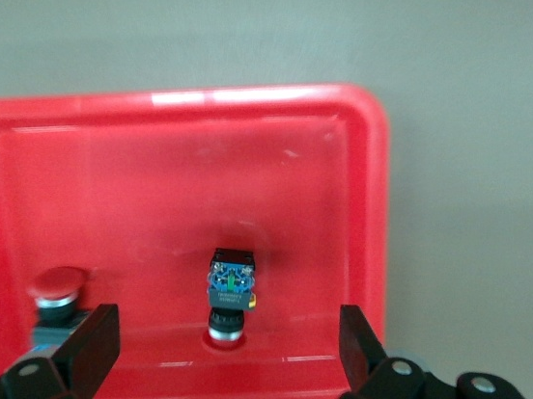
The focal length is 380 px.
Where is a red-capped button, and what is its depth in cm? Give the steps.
Pixel: (54, 283)
Edge pixels: (32, 283), (83, 283)
Span in pixels = 83 − 32 = 51 px
Real span ≈ 3.8 cm
Distance from the camera = focal length × real span / span in pixels = 380 × 3.8 / 51 = 28.3 cm
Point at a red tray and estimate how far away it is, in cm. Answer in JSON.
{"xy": [123, 187], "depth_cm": 30.3}
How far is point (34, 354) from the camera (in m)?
0.291
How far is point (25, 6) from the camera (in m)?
0.278
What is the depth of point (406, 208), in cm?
31.1
